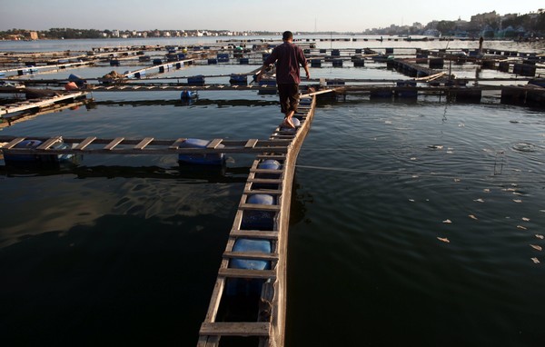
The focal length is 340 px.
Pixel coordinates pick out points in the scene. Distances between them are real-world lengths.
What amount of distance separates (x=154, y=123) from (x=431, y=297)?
15321 millimetres

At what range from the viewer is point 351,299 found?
17.7ft

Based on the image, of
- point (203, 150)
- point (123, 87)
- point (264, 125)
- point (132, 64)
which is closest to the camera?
point (203, 150)

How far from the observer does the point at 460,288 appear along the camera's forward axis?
5.53 meters

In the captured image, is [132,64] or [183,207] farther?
[132,64]

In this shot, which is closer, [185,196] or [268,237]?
[268,237]

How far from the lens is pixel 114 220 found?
7832 millimetres

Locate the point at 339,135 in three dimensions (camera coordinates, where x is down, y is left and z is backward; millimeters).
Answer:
(-1587, -2810, -14297)

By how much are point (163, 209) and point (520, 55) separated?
193ft

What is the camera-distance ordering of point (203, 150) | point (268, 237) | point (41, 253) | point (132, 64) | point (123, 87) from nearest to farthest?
point (268, 237)
point (41, 253)
point (203, 150)
point (123, 87)
point (132, 64)

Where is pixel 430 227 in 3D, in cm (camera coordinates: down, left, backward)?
(115, -337, -725)

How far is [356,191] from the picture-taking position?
9047 mm

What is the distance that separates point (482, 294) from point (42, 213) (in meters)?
9.42

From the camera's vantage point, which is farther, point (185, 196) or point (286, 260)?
point (185, 196)

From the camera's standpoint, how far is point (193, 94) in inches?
929

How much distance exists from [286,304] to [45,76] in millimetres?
42360

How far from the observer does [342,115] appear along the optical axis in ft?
59.7

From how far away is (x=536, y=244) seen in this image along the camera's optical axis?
6590 mm

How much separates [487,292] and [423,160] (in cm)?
628

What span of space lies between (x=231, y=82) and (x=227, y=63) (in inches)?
1016

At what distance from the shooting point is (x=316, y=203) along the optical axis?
28.0 ft

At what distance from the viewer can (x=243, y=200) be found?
274 inches

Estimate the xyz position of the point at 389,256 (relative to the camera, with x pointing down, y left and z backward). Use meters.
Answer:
(1.56, -2.19, -6.37)
